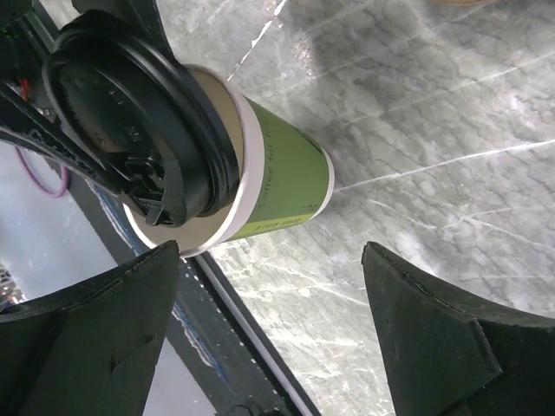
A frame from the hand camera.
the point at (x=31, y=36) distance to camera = 39 cm.
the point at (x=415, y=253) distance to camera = 23 cm.
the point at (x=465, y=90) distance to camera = 19 cm.
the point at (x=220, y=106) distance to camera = 14 cm.
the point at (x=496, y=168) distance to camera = 19 cm.
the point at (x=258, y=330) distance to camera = 33 cm.
